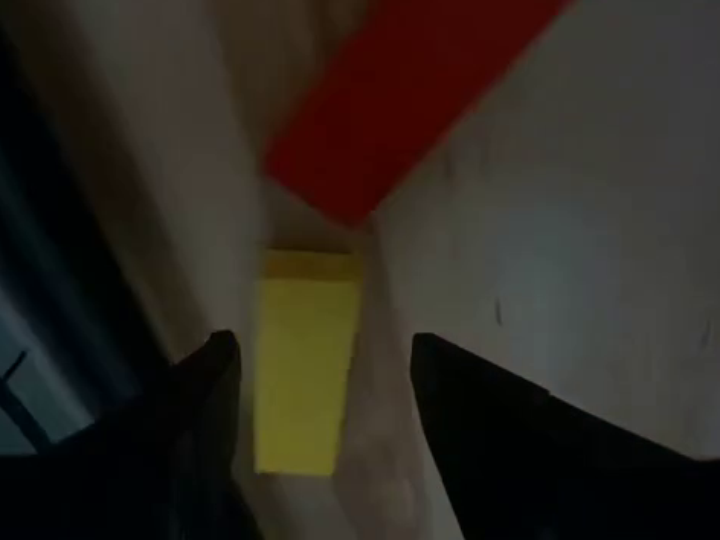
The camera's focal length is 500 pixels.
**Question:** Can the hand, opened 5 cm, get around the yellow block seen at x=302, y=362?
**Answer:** Yes

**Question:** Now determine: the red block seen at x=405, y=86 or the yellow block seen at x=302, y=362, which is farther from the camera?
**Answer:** That's the yellow block.

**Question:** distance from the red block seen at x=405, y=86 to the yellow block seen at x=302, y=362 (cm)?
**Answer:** Approximately 7.0 cm.

